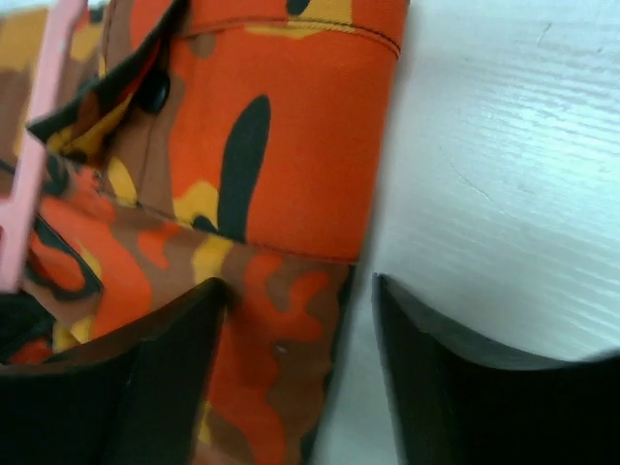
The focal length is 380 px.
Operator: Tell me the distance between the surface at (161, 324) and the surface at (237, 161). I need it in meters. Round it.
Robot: 0.06
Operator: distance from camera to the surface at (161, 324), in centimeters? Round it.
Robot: 10
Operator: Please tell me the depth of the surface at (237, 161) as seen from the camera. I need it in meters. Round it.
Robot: 0.13
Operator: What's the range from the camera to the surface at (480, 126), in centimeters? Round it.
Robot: 13
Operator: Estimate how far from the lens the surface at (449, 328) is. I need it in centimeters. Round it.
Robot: 9
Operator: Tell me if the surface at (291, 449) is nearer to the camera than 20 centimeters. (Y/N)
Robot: Y
